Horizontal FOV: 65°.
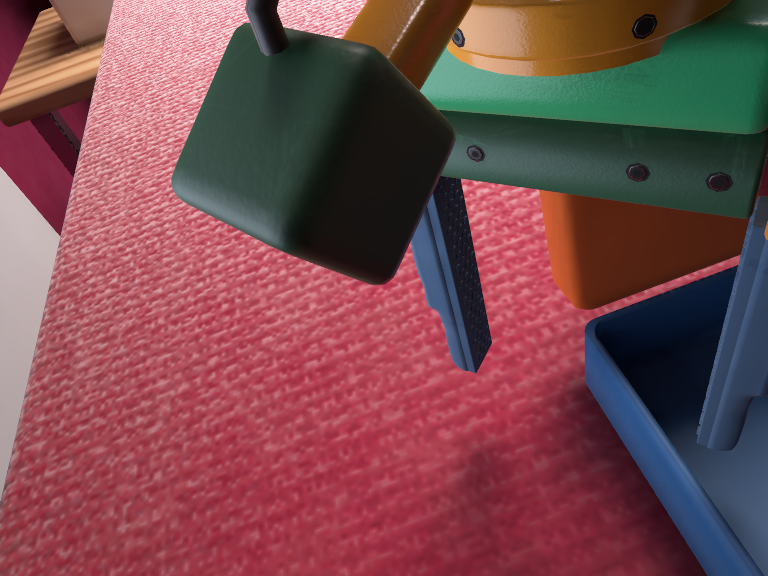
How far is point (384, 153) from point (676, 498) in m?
0.198

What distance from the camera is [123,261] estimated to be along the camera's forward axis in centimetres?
43.1

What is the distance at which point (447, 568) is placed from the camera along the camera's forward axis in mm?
235

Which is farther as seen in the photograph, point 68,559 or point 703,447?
point 68,559

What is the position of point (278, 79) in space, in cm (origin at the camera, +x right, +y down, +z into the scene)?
(-1.2, -2.3, 6.6)

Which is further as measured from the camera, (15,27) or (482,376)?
(15,27)

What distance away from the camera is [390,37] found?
3.01 inches

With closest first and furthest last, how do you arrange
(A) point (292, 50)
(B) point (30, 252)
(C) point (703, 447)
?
(A) point (292, 50), (C) point (703, 447), (B) point (30, 252)

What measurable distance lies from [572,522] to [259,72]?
22.2 centimetres

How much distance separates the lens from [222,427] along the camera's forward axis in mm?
309

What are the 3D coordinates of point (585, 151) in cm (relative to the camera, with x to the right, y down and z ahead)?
(4.3, -2.9, 12.7)

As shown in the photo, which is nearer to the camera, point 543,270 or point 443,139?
point 443,139

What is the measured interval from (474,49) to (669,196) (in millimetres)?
52

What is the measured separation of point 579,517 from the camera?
236 mm

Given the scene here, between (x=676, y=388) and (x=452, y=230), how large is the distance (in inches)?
5.41

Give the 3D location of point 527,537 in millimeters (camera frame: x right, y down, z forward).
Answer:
(56, 98, 236)

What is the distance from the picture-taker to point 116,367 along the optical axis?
1.176ft

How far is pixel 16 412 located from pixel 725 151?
2.151 ft

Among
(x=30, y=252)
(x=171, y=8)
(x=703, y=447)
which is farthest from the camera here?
(x=171, y=8)

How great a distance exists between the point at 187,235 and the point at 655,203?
0.366 metres

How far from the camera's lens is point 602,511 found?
235 millimetres

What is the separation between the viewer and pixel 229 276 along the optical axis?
39.0 cm

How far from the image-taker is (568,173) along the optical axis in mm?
134
